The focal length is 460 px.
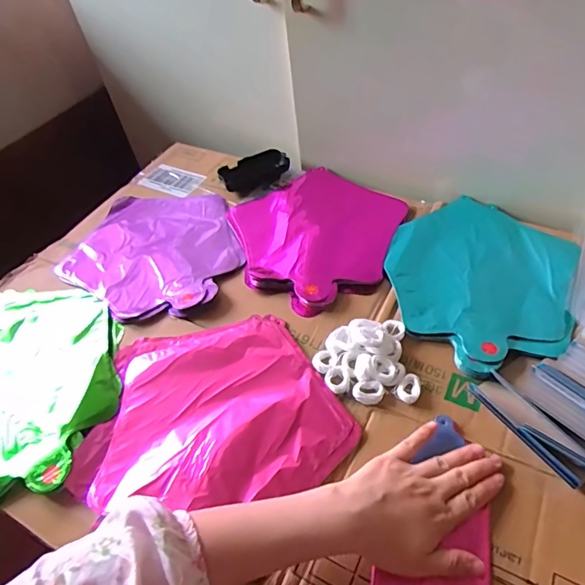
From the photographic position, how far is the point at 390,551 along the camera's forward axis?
1.120ft

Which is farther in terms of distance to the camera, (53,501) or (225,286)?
(225,286)

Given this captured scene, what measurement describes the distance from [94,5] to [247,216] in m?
0.700

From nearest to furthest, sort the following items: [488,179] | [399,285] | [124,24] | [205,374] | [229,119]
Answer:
[205,374]
[399,285]
[488,179]
[124,24]
[229,119]

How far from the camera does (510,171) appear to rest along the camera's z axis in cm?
66.7

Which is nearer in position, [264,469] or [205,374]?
[264,469]

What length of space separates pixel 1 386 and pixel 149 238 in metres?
0.266

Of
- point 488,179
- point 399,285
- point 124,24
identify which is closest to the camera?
point 399,285

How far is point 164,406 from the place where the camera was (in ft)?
1.569

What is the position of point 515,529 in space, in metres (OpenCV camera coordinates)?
(0.185, 0.197, 0.379)

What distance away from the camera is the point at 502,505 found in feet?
1.284

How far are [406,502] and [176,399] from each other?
0.814 feet

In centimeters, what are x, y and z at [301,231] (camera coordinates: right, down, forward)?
(1.2, -8.4, 63.1)

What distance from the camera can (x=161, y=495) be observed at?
41.2 cm

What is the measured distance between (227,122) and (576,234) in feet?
3.796

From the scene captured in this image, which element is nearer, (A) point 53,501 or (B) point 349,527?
(B) point 349,527

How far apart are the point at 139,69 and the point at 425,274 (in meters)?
0.964

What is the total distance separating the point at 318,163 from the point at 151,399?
0.456 metres

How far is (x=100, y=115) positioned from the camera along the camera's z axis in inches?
42.13

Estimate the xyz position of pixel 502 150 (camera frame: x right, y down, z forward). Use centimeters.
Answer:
(30.6, -20.7, 66.5)

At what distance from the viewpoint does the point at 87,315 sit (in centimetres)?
56.6

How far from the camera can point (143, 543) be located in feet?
0.974

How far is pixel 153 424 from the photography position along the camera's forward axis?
18.37 inches
